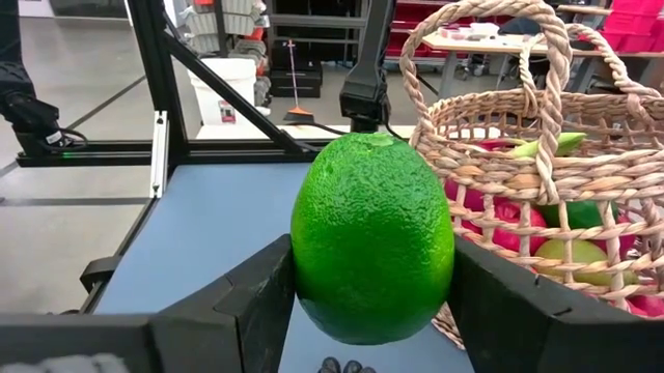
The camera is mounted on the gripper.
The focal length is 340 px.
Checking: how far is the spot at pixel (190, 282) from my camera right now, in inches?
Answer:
15.7 in
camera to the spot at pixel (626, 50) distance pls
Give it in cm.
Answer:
225.9 cm
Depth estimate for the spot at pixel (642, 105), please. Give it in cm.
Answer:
34.3 cm
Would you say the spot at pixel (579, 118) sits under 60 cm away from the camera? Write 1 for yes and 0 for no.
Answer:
1
